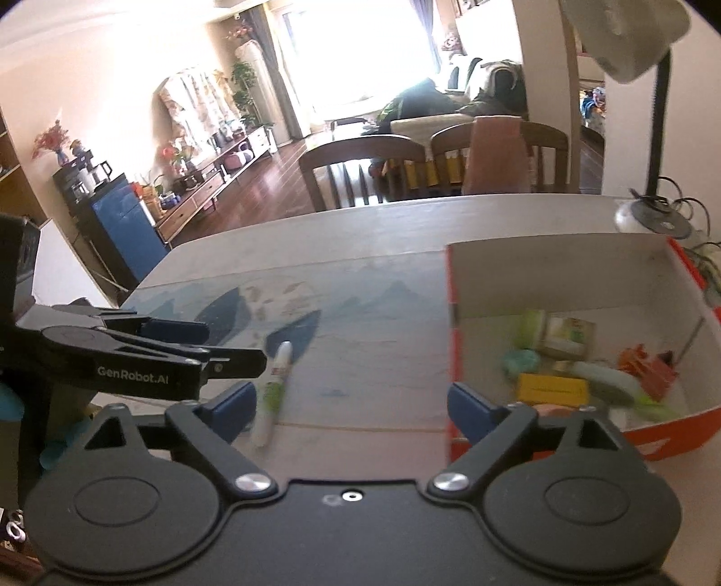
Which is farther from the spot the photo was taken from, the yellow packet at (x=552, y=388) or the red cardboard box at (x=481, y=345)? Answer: Looking at the yellow packet at (x=552, y=388) and the red cardboard box at (x=481, y=345), the one further back is the red cardboard box.
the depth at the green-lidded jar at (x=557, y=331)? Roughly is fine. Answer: The range from the camera to the green-lidded jar at (x=557, y=331) is 28 centimeters.
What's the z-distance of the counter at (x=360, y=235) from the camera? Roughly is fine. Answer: The distance from the camera to the counter at (x=360, y=235) is 58 centimeters.
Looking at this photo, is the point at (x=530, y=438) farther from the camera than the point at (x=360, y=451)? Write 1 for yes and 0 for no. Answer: 0
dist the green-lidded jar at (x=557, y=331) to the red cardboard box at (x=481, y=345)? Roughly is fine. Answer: Between the green-lidded jar at (x=557, y=331) and the red cardboard box at (x=481, y=345), the distance is 9 centimeters.
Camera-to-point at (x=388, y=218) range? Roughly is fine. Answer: The point at (x=388, y=218) has a depth from the camera of 60 centimeters.
